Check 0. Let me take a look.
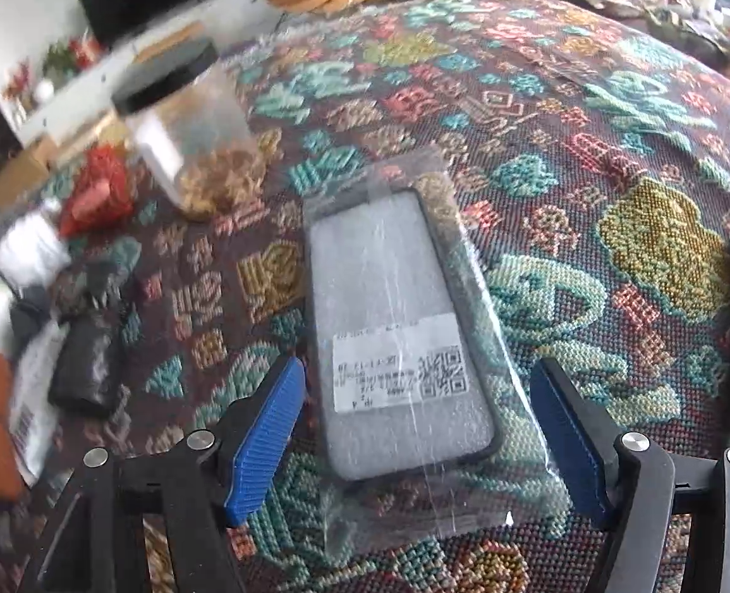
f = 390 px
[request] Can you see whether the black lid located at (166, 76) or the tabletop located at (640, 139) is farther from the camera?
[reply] the tabletop
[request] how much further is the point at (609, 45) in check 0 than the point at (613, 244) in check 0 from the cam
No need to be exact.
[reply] 13 centimeters
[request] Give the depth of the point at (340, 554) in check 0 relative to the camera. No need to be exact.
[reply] 14 centimeters
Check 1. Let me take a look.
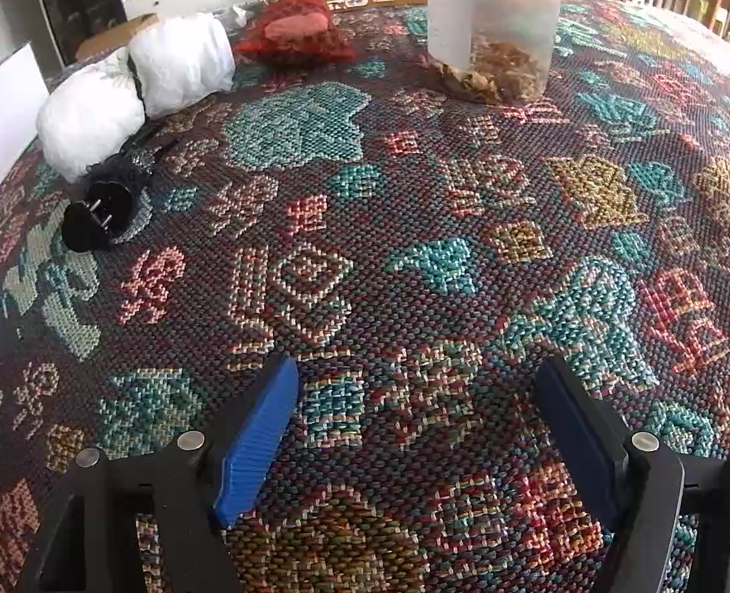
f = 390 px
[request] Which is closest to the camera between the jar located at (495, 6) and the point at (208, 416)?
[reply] the point at (208, 416)
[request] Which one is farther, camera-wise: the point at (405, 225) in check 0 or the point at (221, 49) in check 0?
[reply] the point at (221, 49) in check 0
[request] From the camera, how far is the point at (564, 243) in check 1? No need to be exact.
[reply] 14 centimeters
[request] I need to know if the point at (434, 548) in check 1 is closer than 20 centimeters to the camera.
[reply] yes
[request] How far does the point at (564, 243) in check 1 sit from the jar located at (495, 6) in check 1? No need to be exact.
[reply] 14 centimeters
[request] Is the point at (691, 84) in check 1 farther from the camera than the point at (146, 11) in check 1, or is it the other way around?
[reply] the point at (146, 11) in check 1
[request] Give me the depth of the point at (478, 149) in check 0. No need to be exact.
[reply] 26 centimeters
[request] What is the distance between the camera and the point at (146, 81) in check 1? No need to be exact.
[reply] 19 centimeters
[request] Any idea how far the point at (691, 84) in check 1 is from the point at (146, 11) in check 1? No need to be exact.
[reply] 319 centimeters
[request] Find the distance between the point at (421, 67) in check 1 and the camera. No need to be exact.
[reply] 24 centimeters
